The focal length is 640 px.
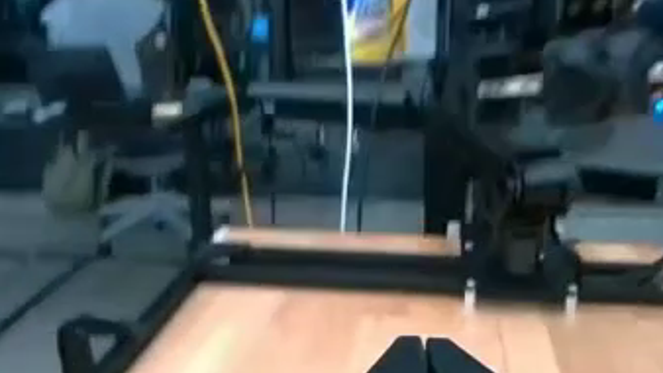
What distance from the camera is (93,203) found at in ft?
9.481

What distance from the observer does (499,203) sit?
651 millimetres

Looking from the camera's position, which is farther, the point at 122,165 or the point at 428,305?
the point at 122,165

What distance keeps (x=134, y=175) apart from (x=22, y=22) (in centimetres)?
99.2

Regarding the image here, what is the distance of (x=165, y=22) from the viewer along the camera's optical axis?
8.521ft

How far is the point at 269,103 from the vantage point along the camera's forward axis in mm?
1163

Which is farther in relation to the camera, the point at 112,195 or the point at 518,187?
the point at 112,195

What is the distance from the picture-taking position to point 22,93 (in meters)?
2.110

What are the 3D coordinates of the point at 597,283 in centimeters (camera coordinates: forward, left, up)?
(66.7, -28.8, -10.5)

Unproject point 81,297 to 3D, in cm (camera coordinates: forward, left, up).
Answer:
(227.4, 89.2, -39.8)

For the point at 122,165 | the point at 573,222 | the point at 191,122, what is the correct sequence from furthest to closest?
the point at 122,165
the point at 191,122
the point at 573,222

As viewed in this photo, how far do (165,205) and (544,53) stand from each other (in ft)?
8.275

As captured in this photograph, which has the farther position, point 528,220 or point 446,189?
point 446,189

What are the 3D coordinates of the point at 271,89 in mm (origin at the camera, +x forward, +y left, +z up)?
(1153, 104, 169)

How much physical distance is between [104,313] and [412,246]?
1654mm

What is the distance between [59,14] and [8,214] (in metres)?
1.184

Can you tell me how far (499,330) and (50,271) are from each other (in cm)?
227.1

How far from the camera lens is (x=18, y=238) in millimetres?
2843

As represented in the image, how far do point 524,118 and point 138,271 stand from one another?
7.160 ft

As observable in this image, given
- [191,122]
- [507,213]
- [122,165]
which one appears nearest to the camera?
[507,213]

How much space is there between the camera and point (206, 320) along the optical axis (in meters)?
0.644

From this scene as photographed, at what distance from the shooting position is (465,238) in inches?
29.57

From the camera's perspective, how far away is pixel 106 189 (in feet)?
9.486
